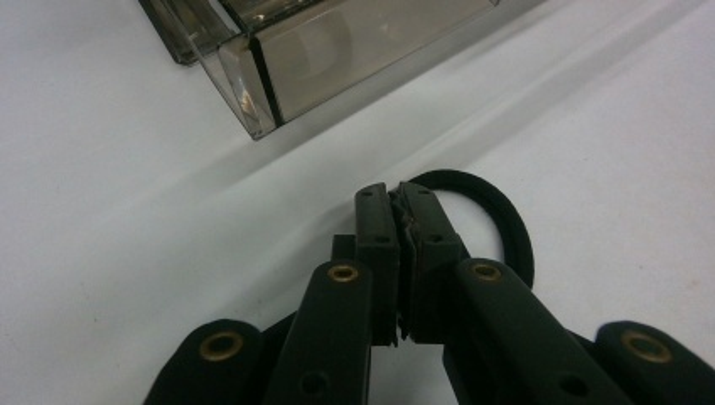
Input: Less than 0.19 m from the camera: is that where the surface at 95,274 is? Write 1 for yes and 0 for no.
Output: 1
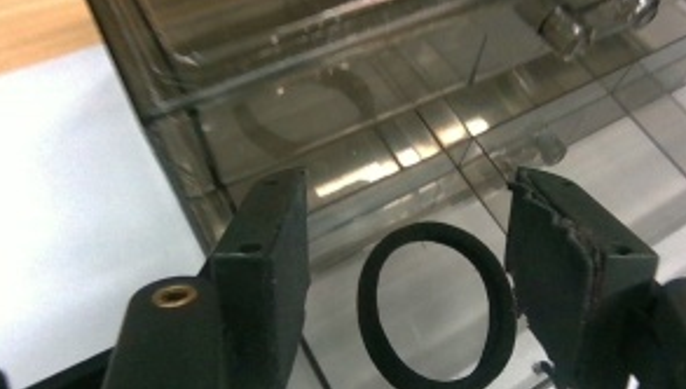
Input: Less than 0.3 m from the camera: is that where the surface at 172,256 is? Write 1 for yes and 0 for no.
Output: 1
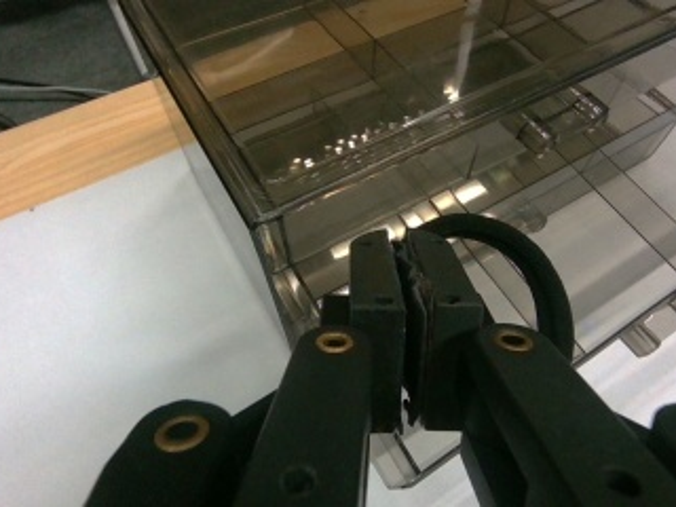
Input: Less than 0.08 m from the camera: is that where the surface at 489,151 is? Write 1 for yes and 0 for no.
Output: 0
